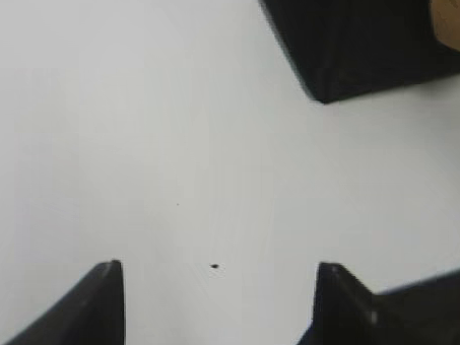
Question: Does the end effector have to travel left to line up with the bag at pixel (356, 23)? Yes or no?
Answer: No

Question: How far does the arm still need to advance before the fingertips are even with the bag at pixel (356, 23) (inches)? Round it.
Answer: It's 11 inches.

